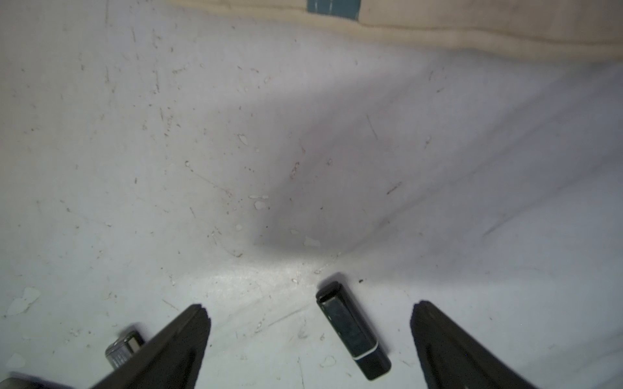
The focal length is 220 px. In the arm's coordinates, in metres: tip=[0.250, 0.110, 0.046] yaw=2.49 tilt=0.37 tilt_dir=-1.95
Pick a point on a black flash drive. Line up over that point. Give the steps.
Black flash drive: pixel (334, 301)
Going straight down, the gripper lands at: (315, 276)
Offset right in the picture ≈ 0.012 m
Offset up in the picture ≈ -0.009 m
Picture right, in the arm's axes = (cos(yaw), sin(yaw)) = (cos(2.49), sin(2.49)) = (-0.795, 0.606)
Picture up, in the arm's axes = (-sin(yaw), cos(yaw)) = (-0.606, -0.795)
Move = offset right × picture right + offset up × picture up = 0.012 × (-0.795, 0.606) + (-0.009) × (-0.606, -0.795) = (-0.004, 0.014) m
Goal = tip + move = (0.250, 0.110) + (-0.004, 0.014) = (0.246, 0.124) m
Distance to move = √((-0.004)² + 0.014²) = 0.015 m
Lined up already (within 0.02 m)? 0.015 < 0.02, so yes
